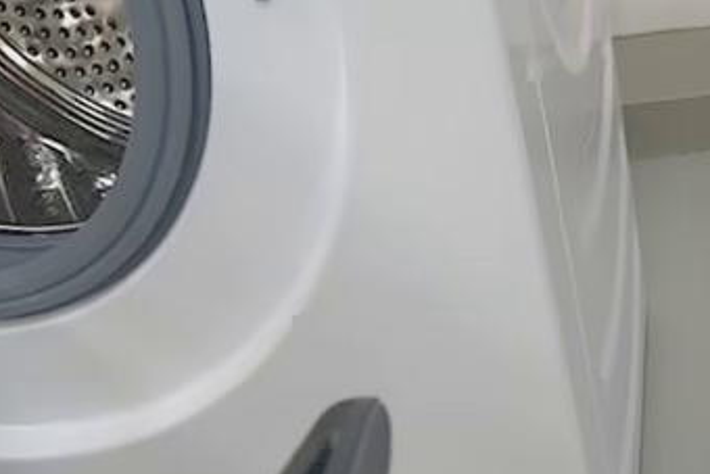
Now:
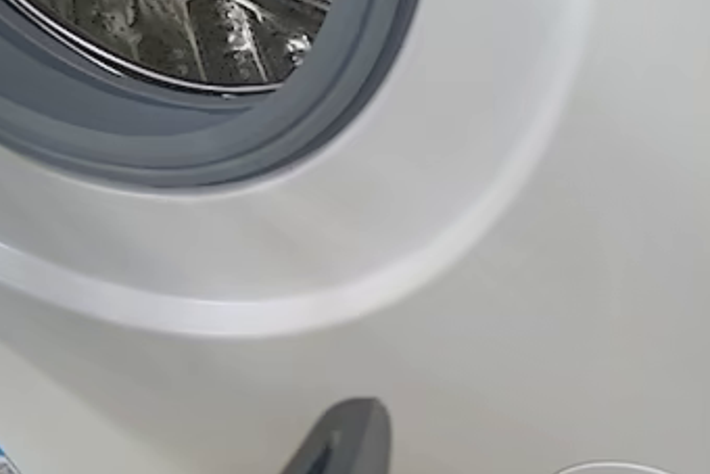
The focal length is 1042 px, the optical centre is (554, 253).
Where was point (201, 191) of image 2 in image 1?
[7, 323]
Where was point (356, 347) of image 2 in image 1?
[160, 460]
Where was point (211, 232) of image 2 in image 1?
[17, 362]
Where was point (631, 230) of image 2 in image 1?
[398, 342]
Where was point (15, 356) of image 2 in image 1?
out of view
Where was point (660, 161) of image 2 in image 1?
[417, 282]
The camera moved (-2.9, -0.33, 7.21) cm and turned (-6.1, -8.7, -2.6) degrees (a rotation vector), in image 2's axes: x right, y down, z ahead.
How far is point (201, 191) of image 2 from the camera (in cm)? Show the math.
Same point in image 1: (7, 323)
Lens distortion: small
With the camera's turn undone = (7, 323) rotated by (6.1, 8.7, 2.6) degrees = (195, 191)
Shift in x = 195 - 201 = -6 px, too small to triangulate
Depth ~ 47.8 cm
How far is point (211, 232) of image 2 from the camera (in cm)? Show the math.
Same point in image 1: (17, 362)
Lens distortion: small
With the camera's turn undone = (17, 362) rotated by (6.1, 8.7, 2.6) degrees = (204, 228)
Shift in x = 204 - 211 = -7 px, too small to triangulate
Depth ~ 48.9 cm
